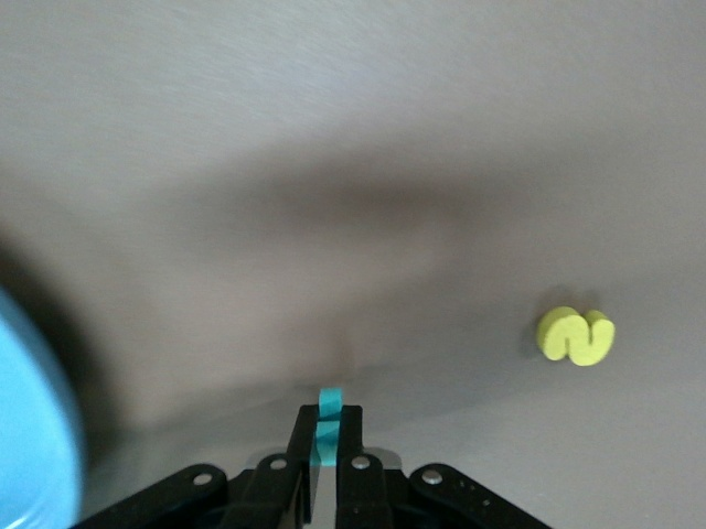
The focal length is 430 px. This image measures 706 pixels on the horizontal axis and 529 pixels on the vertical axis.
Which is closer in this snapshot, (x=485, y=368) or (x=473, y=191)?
(x=473, y=191)

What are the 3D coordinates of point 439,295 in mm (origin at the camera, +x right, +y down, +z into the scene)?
(30, 10, 155)

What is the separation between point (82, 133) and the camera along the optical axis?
136 mm

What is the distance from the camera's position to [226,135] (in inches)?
5.37

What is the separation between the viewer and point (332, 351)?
0.162 meters

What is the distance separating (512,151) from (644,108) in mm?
43

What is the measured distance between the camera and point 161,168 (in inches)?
5.50

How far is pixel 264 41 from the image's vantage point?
5.03 inches

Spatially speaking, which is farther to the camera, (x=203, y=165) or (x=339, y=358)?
(x=339, y=358)

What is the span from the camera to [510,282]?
0.153m

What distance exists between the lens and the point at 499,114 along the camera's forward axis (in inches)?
5.30

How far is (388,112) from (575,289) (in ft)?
0.301

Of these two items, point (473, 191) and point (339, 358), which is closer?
point (473, 191)

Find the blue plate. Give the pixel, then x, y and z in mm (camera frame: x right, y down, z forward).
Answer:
(22, 441), at (-130, 67, 165)

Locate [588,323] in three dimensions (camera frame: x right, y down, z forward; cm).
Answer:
(8.5, 2.0, 15.5)

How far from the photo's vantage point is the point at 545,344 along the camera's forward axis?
0.154 meters

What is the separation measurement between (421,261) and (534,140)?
54 mm

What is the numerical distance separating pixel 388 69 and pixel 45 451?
0.617ft
